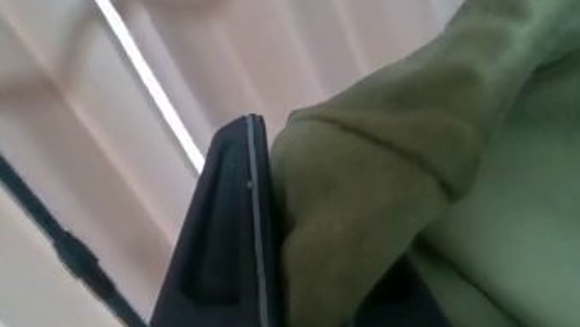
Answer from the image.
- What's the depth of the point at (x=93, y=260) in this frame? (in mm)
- 616 mm
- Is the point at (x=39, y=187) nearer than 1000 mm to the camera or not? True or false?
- true
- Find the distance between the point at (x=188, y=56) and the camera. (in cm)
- 71.6 cm
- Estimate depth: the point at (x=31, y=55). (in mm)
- 682 mm
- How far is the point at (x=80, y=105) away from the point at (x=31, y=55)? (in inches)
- 3.7 in
